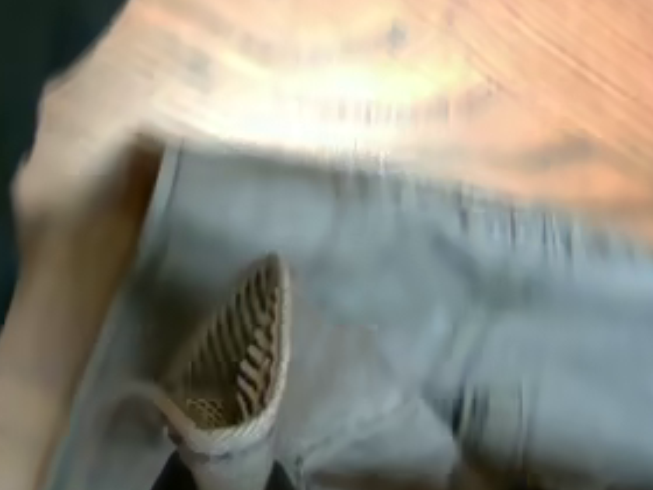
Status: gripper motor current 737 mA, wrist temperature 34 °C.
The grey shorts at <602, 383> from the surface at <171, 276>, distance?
approximately 0.129 m
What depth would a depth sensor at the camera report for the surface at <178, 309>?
approximately 0.172 m
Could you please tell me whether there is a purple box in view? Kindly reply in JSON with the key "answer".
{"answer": "no"}
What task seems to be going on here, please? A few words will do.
Handling a piece of fabric
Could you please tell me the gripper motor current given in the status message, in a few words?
737 mA
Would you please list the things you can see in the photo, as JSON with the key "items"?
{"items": ["grey fabric item", "wooden surface", "ribbed gripper finger"]}
